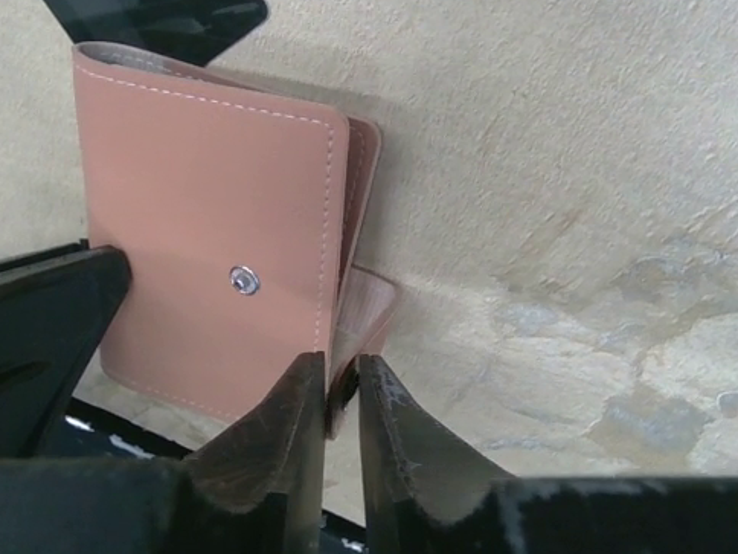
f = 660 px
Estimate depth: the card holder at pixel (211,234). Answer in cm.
16.8
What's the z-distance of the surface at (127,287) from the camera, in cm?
18.6
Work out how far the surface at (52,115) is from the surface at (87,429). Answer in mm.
122
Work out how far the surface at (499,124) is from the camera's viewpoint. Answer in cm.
14.9
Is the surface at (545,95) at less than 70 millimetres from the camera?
no
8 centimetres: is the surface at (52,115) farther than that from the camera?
yes
